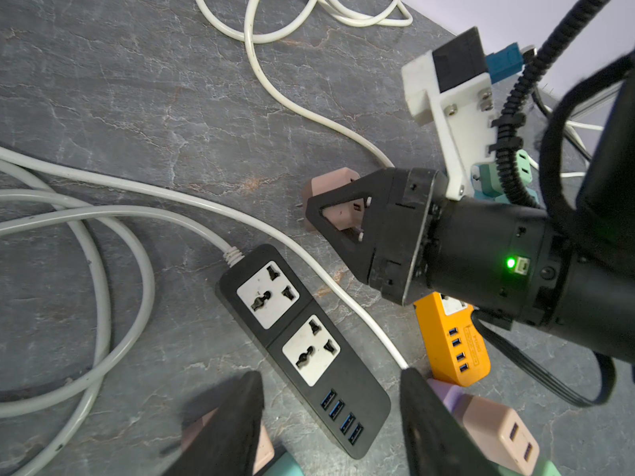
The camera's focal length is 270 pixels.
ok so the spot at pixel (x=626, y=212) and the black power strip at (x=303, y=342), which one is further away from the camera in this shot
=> the black power strip at (x=303, y=342)
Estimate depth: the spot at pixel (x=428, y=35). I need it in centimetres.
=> 43.1 centimetres
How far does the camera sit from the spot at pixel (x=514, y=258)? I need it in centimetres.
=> 12.0 centimetres
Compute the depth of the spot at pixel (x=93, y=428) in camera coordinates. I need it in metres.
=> 0.167 metres
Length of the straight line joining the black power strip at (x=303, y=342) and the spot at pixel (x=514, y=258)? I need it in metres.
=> 0.141 metres
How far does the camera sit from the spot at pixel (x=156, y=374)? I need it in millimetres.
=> 185 millimetres
